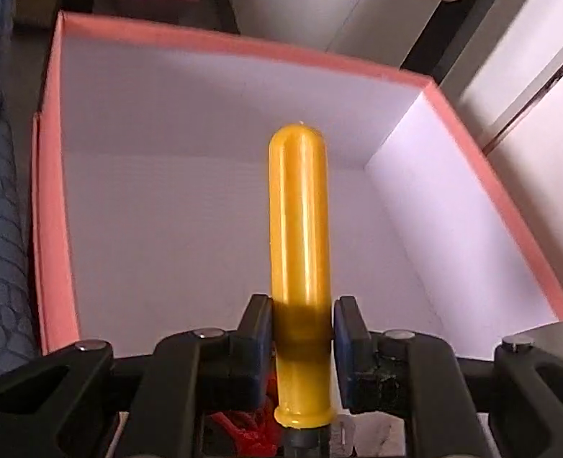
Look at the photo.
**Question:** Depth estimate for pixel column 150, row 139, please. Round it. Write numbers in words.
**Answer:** Thirty-nine centimetres.

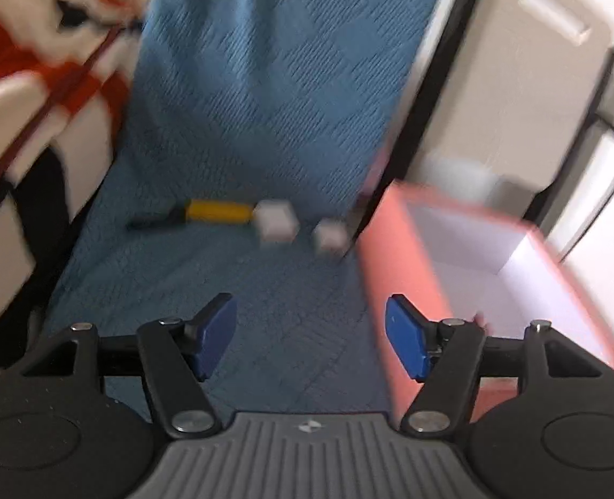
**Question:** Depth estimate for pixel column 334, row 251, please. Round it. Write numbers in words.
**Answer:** Fifty-eight centimetres.

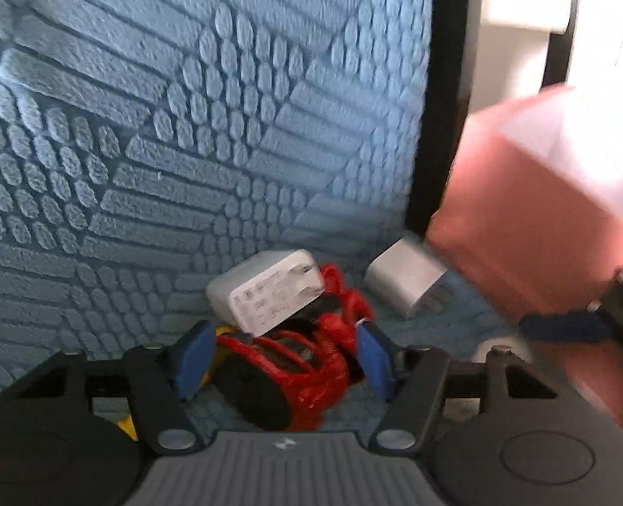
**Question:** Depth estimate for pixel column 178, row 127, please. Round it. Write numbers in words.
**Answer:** Twelve centimetres.

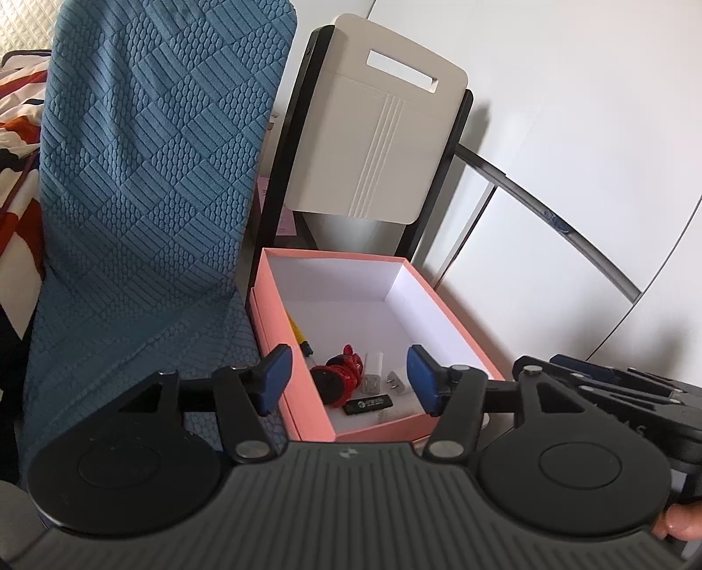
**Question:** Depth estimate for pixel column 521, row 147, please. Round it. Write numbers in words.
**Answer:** Fifty-five centimetres.

